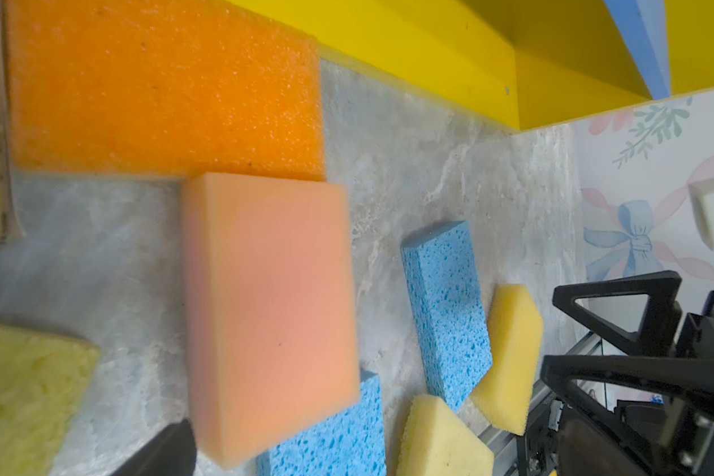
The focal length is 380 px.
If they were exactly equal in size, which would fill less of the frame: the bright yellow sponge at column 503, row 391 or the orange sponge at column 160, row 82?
the bright yellow sponge
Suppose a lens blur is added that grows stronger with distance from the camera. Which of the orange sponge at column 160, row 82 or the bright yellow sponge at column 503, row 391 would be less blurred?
the orange sponge
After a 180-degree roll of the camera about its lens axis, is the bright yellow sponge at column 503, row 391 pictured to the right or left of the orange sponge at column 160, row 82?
left
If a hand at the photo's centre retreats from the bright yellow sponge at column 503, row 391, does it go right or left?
left
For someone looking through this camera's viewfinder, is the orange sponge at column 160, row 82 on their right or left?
left
